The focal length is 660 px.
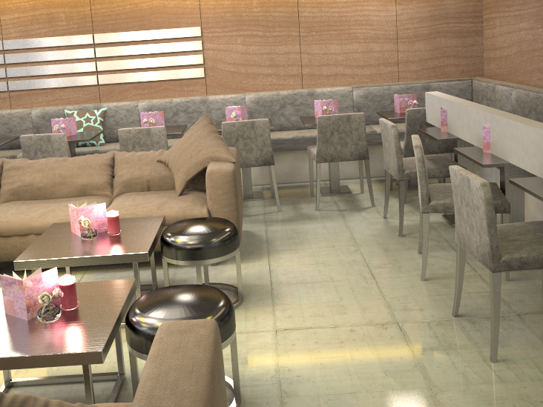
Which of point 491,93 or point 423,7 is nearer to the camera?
point 491,93

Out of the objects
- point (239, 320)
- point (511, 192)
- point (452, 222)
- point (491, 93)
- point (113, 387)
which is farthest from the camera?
point (491, 93)

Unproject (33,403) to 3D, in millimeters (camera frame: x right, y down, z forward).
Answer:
(-503, 421, 1427)

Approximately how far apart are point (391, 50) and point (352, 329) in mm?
3936

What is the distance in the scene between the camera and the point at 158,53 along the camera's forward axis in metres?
6.37

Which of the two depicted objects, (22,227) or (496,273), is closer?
(496,273)

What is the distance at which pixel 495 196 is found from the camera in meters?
3.62

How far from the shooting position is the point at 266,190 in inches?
237

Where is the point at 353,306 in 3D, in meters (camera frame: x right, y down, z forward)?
(0.42, 0.53, 3.47)

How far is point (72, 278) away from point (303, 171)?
12.8ft

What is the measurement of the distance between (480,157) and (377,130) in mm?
2437

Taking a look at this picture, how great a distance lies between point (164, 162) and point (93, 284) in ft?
5.60

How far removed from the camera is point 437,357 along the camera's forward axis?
2920 millimetres

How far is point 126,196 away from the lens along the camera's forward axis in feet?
14.4

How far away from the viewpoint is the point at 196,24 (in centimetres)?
631

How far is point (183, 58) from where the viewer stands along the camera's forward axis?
20.9 feet

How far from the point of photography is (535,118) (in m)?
5.03

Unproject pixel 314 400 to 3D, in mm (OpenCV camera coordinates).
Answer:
(164, 759, 2653)

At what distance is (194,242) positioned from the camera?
3.35 m

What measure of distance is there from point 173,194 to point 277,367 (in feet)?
5.79

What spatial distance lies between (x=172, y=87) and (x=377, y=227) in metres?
2.79

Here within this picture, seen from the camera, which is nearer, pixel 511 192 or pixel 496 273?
pixel 496 273

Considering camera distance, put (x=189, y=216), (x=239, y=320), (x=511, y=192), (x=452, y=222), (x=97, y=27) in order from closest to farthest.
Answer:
1. (x=239, y=320)
2. (x=511, y=192)
3. (x=189, y=216)
4. (x=452, y=222)
5. (x=97, y=27)
